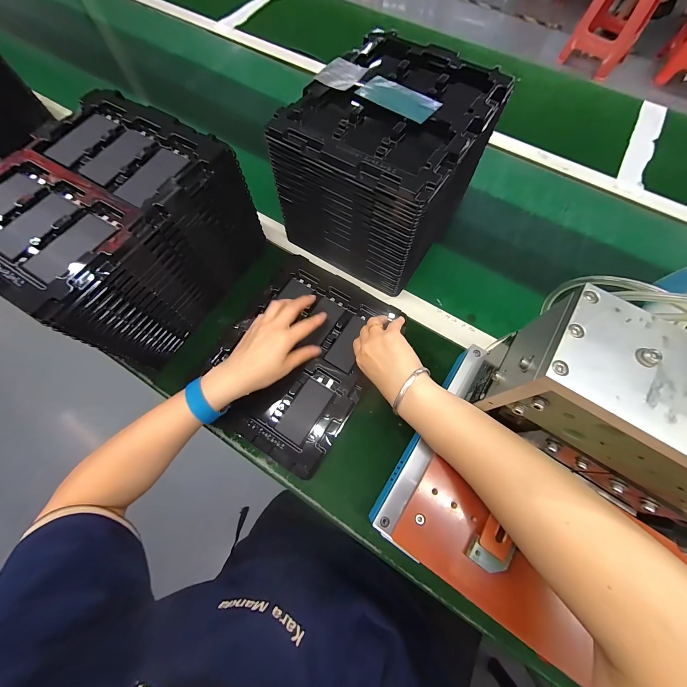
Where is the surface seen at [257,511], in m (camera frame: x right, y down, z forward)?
(-0.162, 0.318, 0.553)

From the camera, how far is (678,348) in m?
0.182

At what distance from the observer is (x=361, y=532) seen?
14.10 inches

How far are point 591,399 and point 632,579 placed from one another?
0.106 meters

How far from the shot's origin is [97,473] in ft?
1.008

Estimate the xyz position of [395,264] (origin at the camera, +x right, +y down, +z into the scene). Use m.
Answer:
(0.073, -0.110, 0.409)

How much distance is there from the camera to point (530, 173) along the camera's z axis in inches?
22.62

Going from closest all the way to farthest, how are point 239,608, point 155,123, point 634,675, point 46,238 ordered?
point 634,675 → point 239,608 → point 46,238 → point 155,123

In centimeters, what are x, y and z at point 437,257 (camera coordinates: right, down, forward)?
(15.9, -14.6, 49.3)

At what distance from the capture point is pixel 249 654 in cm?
19.0

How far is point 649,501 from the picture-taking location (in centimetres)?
23.9

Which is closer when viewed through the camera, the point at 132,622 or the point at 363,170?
the point at 132,622

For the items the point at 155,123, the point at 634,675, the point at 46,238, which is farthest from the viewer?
the point at 155,123

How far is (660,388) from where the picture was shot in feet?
0.567

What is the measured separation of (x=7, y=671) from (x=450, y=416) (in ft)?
1.064

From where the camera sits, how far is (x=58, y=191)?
0.328 metres

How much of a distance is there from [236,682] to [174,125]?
0.525m

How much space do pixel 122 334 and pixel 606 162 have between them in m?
0.904

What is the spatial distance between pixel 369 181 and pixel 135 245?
0.853 ft

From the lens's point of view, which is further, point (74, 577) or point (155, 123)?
point (155, 123)

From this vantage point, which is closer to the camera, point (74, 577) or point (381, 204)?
point (74, 577)

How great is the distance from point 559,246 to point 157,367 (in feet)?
2.290

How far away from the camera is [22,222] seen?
30.8 centimetres
